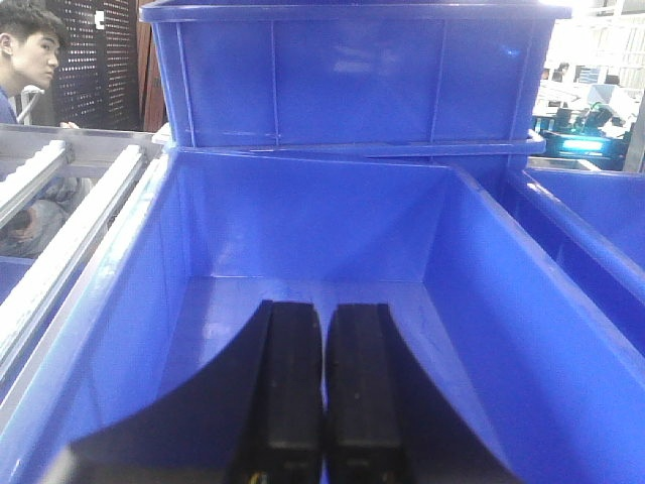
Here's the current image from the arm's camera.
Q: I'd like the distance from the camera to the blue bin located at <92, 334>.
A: 29.6 centimetres or so.
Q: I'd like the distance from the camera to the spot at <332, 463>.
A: 7.5 centimetres or so.
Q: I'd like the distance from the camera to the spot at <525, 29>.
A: 56.9 centimetres or so.
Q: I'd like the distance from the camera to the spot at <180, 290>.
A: 58.6 centimetres or so.
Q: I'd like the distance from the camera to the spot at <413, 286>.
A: 66.3 centimetres or so.
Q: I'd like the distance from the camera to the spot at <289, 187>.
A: 61.0 centimetres or so.
